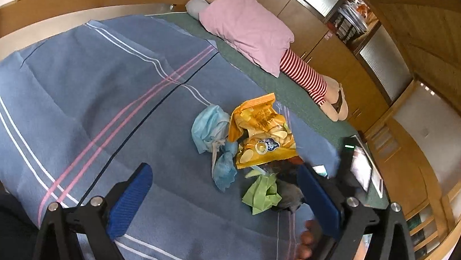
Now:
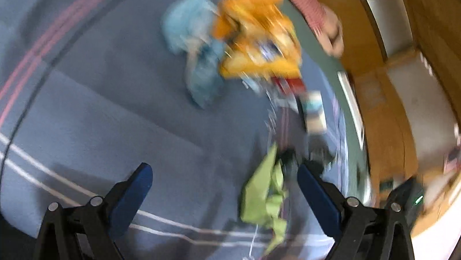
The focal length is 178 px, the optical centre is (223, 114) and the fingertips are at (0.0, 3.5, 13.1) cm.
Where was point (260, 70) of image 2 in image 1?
[264, 159]
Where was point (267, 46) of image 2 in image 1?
[267, 141]
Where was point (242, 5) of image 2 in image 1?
[246, 112]
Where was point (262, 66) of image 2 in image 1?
[266, 155]
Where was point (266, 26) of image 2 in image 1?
[265, 126]
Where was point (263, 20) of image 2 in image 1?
[262, 122]
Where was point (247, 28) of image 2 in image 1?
[251, 132]
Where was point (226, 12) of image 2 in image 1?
[235, 121]
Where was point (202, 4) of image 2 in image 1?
[218, 116]
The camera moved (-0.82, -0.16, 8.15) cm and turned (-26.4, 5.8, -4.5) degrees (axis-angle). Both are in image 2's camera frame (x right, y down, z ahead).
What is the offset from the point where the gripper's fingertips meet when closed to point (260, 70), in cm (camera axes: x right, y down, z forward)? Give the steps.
In image 1: (264, 159)
Lens distortion: too large to triangulate
Estimated depth ≈ 22.5 cm
Right of the camera ≈ 4.8 cm
Down from the camera ≈ -5.7 cm
From the fingertips = (right, down, depth) − fingertips = (4.8, -5.7, 22.5) − (0.0, 3.5, 13.1) = (4.8, -9.2, 9.4) cm
If I closed now, would that point be between the fingertips? no
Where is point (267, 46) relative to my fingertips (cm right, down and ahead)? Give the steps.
In image 1: (267, 141)
Lens distortion: too large to triangulate
Estimated depth ≈ 20.9 cm
Right of the camera ≈ 5.6 cm
Down from the camera ≈ -8.6 cm
From the fingertips = (right, down, depth) − fingertips = (5.6, -8.6, 20.9) − (0.0, 3.5, 13.1) = (5.6, -12.1, 7.8) cm
If I closed now, would that point be between the fingertips? no
